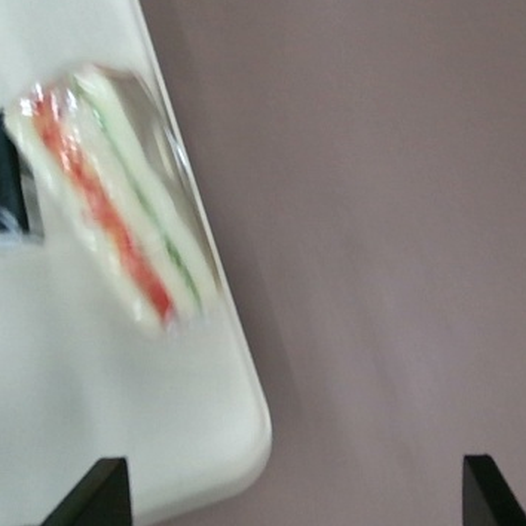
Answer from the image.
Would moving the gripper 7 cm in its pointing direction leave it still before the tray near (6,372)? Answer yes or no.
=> Yes
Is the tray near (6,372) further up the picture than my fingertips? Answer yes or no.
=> Yes
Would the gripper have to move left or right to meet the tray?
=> Left!
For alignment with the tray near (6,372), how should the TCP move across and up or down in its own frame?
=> Left by 18.1 cm, then down by 3.0 cm
